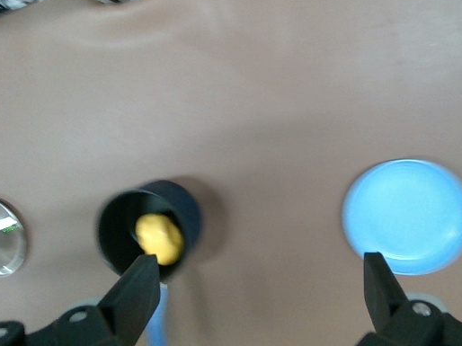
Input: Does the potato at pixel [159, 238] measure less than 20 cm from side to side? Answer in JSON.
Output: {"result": true}
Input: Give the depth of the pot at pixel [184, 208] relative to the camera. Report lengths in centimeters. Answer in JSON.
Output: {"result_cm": 60.2}
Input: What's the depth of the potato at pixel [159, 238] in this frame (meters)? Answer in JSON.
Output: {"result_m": 0.611}
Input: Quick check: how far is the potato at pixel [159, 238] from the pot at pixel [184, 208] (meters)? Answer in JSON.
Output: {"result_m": 0.075}
